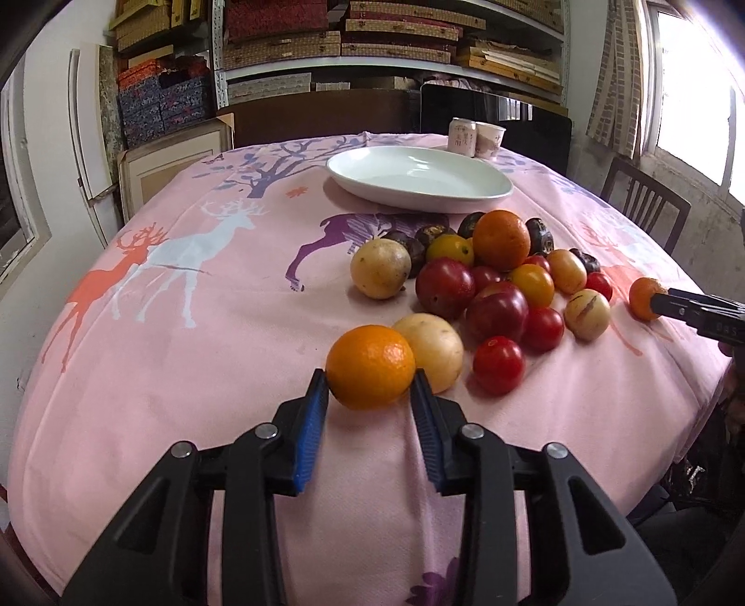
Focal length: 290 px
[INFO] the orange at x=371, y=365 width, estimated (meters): 0.035
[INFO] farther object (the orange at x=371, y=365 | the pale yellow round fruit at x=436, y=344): pale yellow round fruit
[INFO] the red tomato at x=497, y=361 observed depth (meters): 0.131
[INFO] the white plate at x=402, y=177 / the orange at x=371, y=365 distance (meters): 0.365
